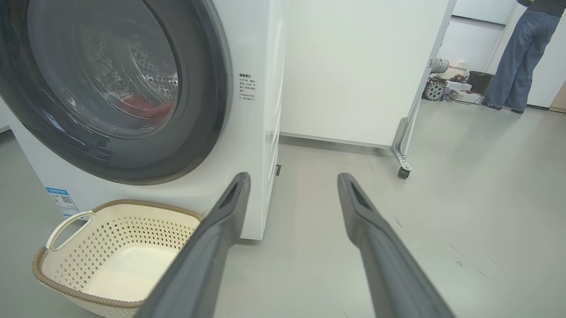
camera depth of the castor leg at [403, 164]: 966 millimeters
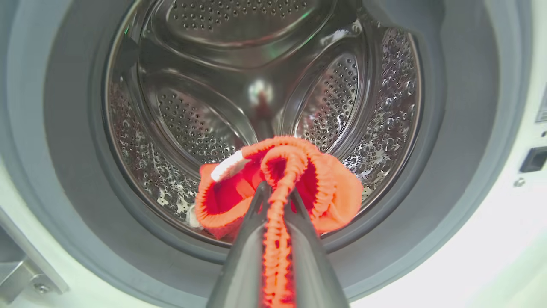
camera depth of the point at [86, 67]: 127 millimeters
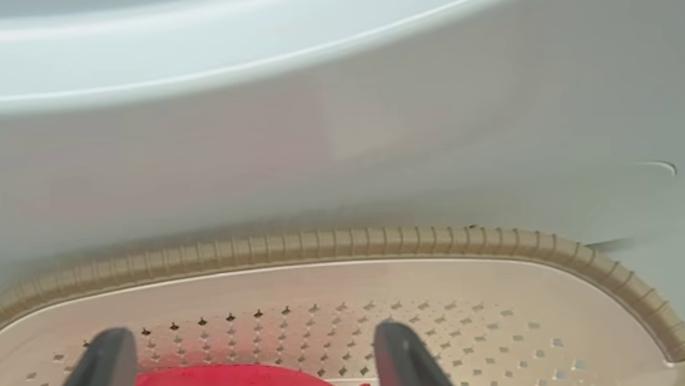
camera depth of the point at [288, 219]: 222 millimeters
